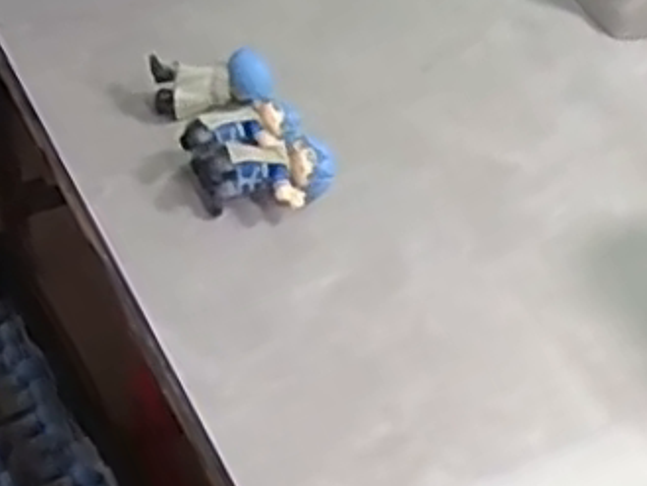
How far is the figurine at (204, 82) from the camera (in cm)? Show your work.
Edges: (154, 89), (274, 81)
True size ≈ 6.2 cm
Size in the image = √((274 − 154)² + (89 − 81)²) = 120 px
Focal length ≈ 1130 px
Distance = focal length × true size / size in the image = 1130 × 6.2 / 120 = 58.4 cm
